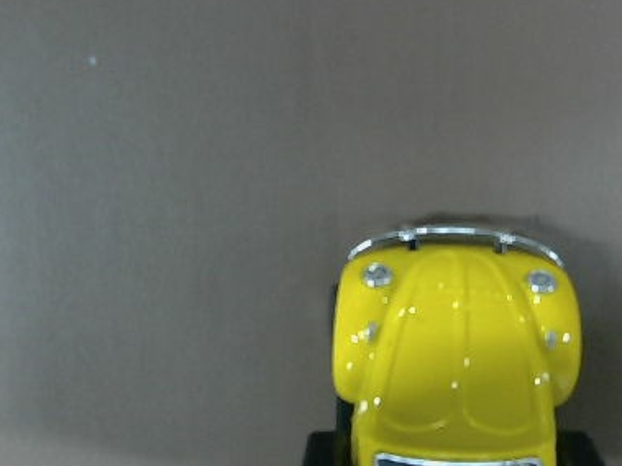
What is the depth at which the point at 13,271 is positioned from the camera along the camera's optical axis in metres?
0.176

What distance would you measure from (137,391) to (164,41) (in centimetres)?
7.8

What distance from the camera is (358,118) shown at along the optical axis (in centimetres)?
16.4

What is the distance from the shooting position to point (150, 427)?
0.179 meters

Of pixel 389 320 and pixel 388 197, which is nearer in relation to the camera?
pixel 389 320

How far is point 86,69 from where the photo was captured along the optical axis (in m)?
0.168

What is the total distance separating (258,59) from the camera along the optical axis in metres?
0.164

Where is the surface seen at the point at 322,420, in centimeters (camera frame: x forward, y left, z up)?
(17.6, -0.3, -4.3)

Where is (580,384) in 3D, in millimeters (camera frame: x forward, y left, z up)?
(170, -61, -35)

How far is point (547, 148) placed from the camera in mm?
162

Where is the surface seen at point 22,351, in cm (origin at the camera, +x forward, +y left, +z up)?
(17.9, 6.4, -2.7)

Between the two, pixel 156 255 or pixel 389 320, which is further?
pixel 156 255

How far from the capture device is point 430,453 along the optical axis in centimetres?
12.6

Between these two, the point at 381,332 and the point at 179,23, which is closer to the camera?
the point at 381,332

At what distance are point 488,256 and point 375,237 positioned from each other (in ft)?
0.100

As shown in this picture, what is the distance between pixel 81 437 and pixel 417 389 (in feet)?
0.290

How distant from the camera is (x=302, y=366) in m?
0.174

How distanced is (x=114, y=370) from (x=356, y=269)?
0.064 m

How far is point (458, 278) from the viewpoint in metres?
0.141

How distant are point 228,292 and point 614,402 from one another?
91 millimetres

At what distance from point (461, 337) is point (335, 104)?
0.195 ft
